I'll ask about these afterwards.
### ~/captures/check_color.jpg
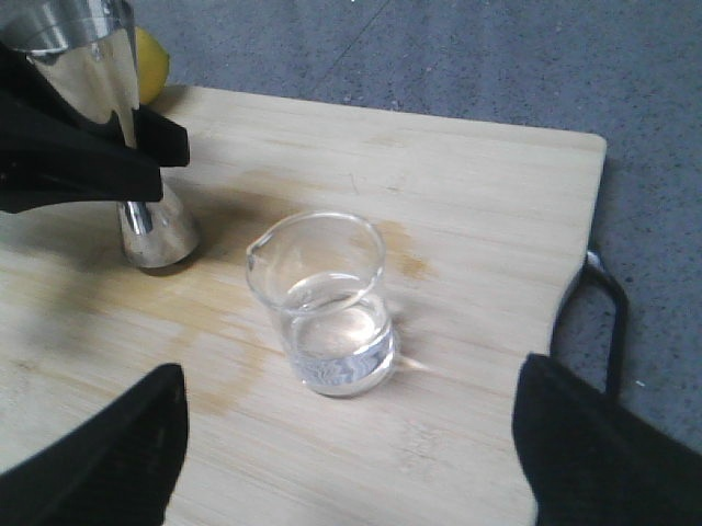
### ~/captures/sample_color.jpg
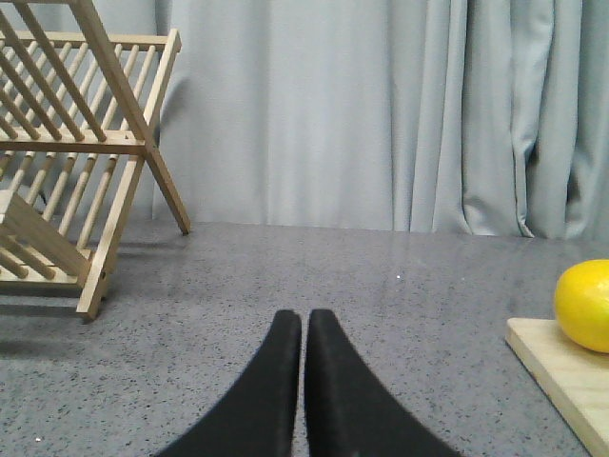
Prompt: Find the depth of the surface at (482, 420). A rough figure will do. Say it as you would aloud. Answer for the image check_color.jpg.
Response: one hundred ninety-nine millimetres

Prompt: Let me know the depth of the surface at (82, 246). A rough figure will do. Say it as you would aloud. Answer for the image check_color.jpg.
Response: two hundred ninety-nine millimetres

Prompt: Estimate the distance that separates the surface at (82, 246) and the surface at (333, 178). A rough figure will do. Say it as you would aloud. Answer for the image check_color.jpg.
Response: one hundred forty-four millimetres

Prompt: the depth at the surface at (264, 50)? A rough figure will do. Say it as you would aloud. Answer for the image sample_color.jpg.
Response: six hundred seventy-six millimetres

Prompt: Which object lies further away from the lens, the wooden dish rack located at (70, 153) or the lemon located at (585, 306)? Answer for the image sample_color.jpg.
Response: the wooden dish rack

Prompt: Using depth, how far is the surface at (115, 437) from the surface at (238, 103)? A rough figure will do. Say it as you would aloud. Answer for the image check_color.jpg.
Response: three hundred thirty millimetres

